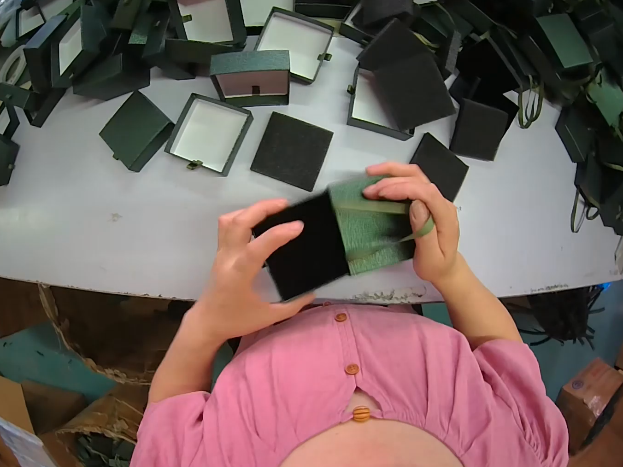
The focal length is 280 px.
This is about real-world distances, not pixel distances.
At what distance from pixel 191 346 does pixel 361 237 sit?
8.27 inches

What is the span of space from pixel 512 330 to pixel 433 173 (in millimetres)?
245

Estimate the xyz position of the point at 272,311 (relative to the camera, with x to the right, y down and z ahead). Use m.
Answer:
(-0.037, 0.075, 0.264)

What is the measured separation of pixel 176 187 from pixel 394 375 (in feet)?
1.127

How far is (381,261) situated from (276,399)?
16.5cm

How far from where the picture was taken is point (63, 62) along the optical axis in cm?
22.4

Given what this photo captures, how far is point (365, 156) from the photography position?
1.204 feet

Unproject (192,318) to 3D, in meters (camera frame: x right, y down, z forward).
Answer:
(-0.124, 0.089, 0.270)

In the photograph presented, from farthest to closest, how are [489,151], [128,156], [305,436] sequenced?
[489,151], [128,156], [305,436]

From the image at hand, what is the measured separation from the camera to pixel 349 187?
0.916 feet

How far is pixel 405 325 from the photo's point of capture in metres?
0.270

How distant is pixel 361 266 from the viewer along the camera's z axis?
0.276 meters

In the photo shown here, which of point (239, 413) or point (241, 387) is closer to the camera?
point (239, 413)

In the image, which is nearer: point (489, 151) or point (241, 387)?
point (241, 387)

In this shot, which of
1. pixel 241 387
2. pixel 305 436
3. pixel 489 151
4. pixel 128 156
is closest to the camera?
pixel 305 436

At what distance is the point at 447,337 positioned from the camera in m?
0.258

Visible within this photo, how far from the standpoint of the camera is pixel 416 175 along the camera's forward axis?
264mm

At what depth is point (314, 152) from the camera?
1.154 ft

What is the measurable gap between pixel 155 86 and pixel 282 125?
214 millimetres

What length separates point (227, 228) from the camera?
25.7cm

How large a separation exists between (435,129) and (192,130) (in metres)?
0.346

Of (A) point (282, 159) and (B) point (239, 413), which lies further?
(A) point (282, 159)

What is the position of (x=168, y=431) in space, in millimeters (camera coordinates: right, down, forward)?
(-124, 181, 186)
